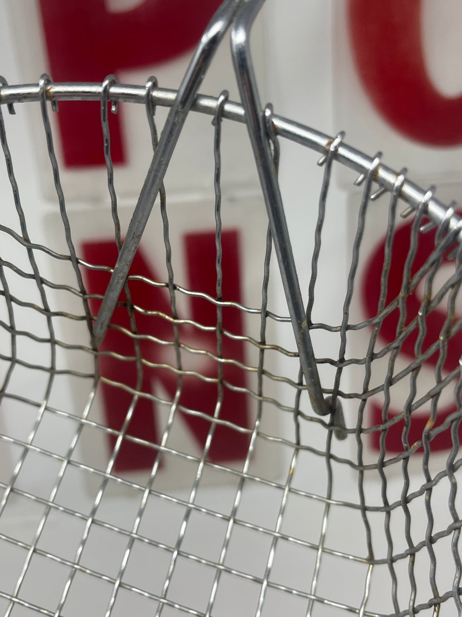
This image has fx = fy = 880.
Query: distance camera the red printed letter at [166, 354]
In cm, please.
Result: 62.4 centimeters or so.
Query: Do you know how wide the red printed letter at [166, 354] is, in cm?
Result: Roughly 10.2 centimeters.
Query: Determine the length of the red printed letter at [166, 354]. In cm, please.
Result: It comes to about 16.5 centimeters.
